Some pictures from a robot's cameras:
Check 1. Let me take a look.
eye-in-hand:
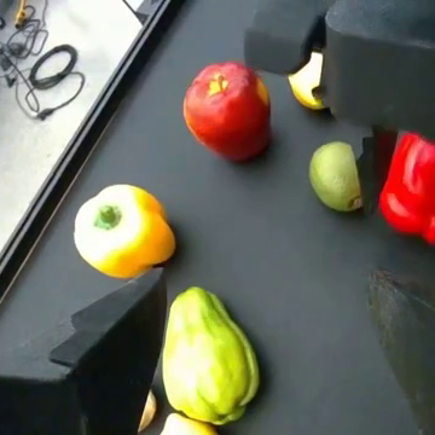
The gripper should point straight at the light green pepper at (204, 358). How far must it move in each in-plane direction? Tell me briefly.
The move is 0.027 m to the left and 0.128 m down.
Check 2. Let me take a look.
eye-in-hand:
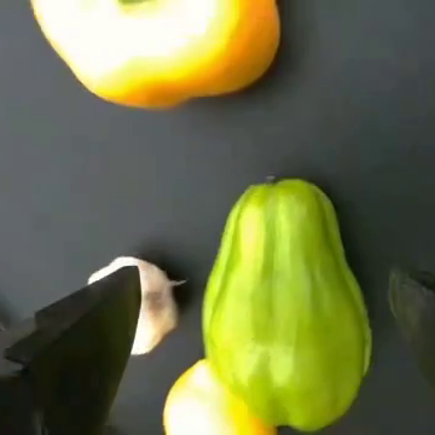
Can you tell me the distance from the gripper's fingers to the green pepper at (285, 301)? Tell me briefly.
About 0.039 m straight-line.
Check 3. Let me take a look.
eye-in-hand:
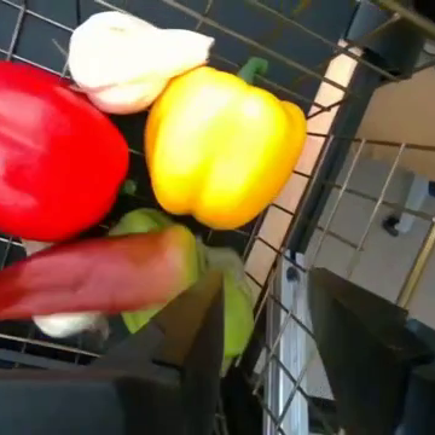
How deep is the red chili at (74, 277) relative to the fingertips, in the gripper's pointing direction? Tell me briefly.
Approximately 0.066 m.
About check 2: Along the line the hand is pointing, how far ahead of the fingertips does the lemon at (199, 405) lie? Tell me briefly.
0.046 m ahead.
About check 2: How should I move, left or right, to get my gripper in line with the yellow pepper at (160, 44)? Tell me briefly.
Hmm, left.
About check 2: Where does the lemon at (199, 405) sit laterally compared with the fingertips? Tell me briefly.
Should be 0.023 m to the left.
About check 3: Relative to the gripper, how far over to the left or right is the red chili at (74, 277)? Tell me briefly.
0.082 m to the left.
